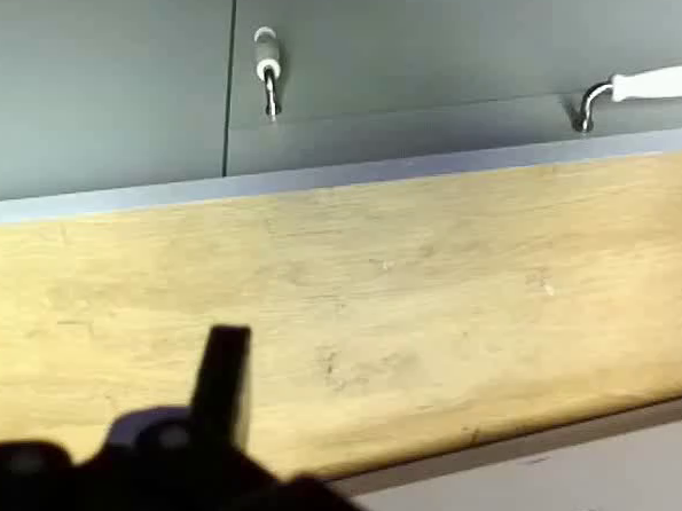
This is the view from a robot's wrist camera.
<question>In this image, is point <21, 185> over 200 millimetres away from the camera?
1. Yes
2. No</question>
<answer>1. Yes</answer>
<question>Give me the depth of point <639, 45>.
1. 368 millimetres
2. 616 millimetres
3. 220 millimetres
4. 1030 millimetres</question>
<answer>2. 616 millimetres</answer>
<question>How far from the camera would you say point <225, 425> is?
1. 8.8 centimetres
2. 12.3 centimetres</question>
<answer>2. 12.3 centimetres</answer>
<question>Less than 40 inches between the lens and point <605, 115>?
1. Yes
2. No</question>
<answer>1. Yes</answer>
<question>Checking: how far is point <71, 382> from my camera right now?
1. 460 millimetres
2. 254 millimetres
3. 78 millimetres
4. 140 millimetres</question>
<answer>1. 460 millimetres</answer>
